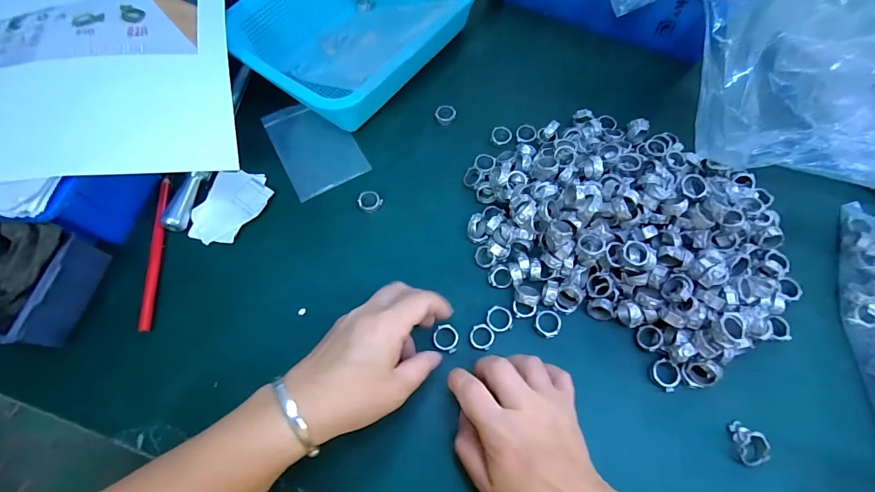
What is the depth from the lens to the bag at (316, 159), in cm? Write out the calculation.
Edges: (294, 105), (334, 187)
Real span across the view: about 10.0 cm
Span in pixels = sqrt((334 - 294)^2 + (187 - 105)^2) = 91 px
Focal length: about 390 px
Distance = focal length * real span / span in pixels = 390 * 10.0 / 91 = 42.9 cm
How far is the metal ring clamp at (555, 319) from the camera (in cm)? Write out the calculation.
Edges: (548, 309), (548, 338)
Real span across the view: about 2.5 cm
Span in pixels = 338 - 309 = 29 px
Distance = focal length * real span / span in pixels = 390 * 2.5 / 29 = 33.6 cm
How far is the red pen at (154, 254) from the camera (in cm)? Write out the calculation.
Edges: (168, 175), (144, 332)
Real span across the view: about 14.8 cm
Span in pixels = sqrt((168 - 144)^2 + (332 - 175)^2) = 159 px
Distance = focal length * real span / span in pixels = 390 * 14.8 / 159 = 36.3 cm
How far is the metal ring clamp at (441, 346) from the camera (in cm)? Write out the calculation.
Edges: (446, 323), (446, 352)
Real span across the view: about 2.5 cm
Span in pixels = 352 - 323 = 29 px
Distance = focal length * real span / span in pixels = 390 * 2.5 / 29 = 33.6 cm
